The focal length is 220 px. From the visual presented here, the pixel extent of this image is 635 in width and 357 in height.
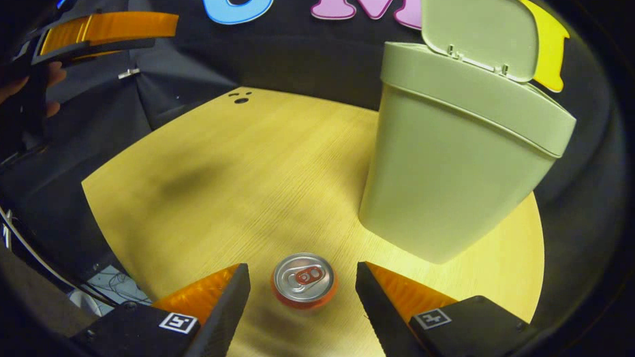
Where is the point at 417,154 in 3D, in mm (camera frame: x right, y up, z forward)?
(97, 26, 195)

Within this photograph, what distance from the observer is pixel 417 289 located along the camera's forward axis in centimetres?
10.2

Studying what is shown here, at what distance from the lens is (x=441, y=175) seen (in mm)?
189

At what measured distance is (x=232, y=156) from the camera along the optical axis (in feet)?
1.514

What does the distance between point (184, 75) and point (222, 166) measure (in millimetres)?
701

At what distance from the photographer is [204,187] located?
1.258 feet

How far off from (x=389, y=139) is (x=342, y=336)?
0.261m

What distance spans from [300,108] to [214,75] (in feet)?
1.630

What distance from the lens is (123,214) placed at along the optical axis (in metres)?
0.310

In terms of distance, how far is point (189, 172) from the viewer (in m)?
0.414

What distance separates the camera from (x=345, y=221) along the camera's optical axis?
0.335m

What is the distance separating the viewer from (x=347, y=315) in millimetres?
217

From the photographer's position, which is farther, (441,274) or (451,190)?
(441,274)

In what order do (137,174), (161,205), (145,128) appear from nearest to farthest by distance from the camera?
(161,205)
(137,174)
(145,128)

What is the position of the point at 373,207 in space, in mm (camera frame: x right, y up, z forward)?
(76, -44, 285)

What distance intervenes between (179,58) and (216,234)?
0.909 meters

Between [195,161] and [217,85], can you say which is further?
[217,85]
